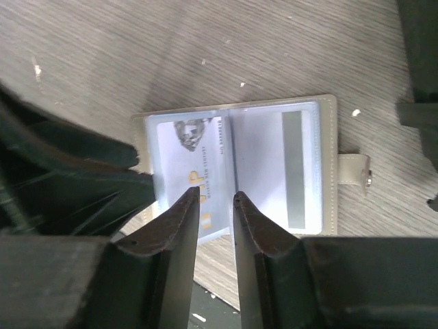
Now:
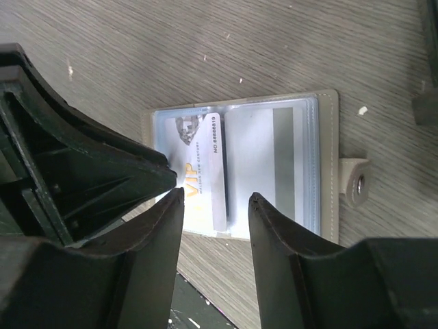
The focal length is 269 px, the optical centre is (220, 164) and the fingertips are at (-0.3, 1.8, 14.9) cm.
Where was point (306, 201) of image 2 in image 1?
[312, 194]
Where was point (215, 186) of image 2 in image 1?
[224, 189]
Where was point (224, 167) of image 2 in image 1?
[234, 170]
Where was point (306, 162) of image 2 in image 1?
[312, 160]
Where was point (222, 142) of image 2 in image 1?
[231, 145]
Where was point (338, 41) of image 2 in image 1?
[334, 51]
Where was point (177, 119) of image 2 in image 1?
[177, 123]
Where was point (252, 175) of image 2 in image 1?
[263, 176]
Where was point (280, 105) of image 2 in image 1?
[285, 109]
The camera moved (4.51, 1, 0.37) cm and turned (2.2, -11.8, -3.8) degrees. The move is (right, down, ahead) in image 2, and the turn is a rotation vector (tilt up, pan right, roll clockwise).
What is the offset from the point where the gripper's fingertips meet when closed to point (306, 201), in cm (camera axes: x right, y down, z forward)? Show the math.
Same point in image 1: (312, 194)
Lens distortion: small
Without the rotation = (312, 194) rotated by (-2.2, 11.8, 3.8) degrees = (377, 217)
Disparity in x = 377 - 306 = 71 px
Pixels from centre = 377 - 220 = 157 px
Depth = (focal length * move right - pixels from centre * move ahead) / disparity = (269 * 4.51 - 157 * 0.37) / 71 = (1213.19 - 58.09) / 71 = 1155.1 / 71 = 16.3 cm
Right of the camera = (x - centre x) * depth / focal length = (306 - 220) * 16.3 / 269 = 5.2 cm
Down from the camera = (y - centre y) * depth / focal length = (201 - 164) * 16.3 / 269 = 2.2 cm
From the fingertips = (right, down, depth) - fingertips = (5.2, 2.2, 16.3) - (-0.3, 1.8, 14.9) = (5.5, 0.4, 1.4) cm
Would closing now pinch that exact spot? no
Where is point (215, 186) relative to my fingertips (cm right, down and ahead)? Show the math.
Same point in image 1: (224, 189)
Lens distortion: small
Without the rotation = (224, 189) rotated by (-2.2, 11.8, 3.8) degrees = (278, 202)
Disparity in x = 278 - 215 = 63 px
Pixels from centre = 278 - 220 = 58 px
Depth = (focal length * move right - pixels from centre * move ahead) / disparity = (269 * 4.51 - 58 * 0.37) / 63 = (1213.19 - 21.46) / 63 = 1191.73 / 63 = 18.9 cm
Right of the camera = (x - centre x) * depth / focal length = (215 - 220) * 18.9 / 269 = -0.4 cm
Down from the camera = (y - centre y) * depth / focal length = (186 - 164) * 18.9 / 269 = 1.5 cm
From the fingertips = (right, down, depth) - fingertips = (-0.4, 1.5, 18.9) - (-0.3, 1.8, 14.9) = (-0.1, -0.3, 4.0) cm
Would closing now pinch that exact spot? no
